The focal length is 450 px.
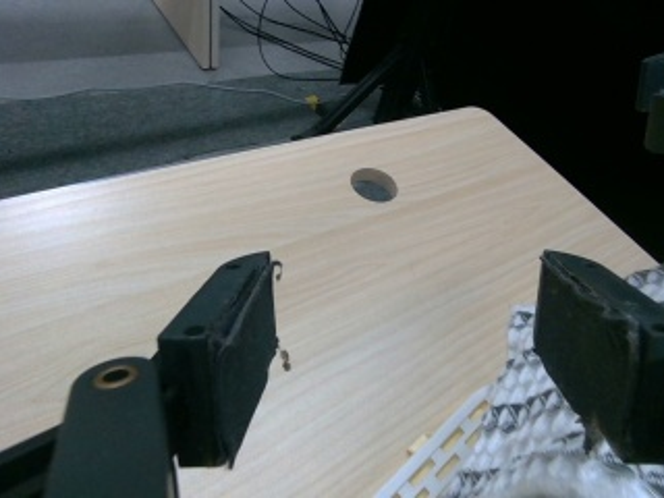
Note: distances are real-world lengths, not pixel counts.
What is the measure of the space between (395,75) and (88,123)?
2.979ft

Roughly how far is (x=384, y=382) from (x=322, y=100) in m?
1.473

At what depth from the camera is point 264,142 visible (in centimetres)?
144.6

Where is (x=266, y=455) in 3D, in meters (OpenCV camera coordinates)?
(-0.039, 0.125, 0.276)

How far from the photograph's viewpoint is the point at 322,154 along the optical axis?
469 mm

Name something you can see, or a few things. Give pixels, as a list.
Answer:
- packet (575, 436)

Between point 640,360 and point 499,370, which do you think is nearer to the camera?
point 640,360

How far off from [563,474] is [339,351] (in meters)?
0.222

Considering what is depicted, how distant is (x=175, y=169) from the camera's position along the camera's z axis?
41.4cm

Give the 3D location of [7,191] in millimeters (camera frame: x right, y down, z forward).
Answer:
(-764, -136, 1133)

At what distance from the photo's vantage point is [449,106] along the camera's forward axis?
1.435 metres

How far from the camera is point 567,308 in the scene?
0.082 metres

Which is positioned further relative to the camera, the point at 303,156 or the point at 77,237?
the point at 303,156

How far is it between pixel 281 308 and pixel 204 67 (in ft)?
4.897

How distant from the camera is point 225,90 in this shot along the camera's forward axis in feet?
5.117

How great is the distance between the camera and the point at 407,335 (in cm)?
34.9

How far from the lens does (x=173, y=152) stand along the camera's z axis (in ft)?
4.360

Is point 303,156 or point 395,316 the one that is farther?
point 303,156
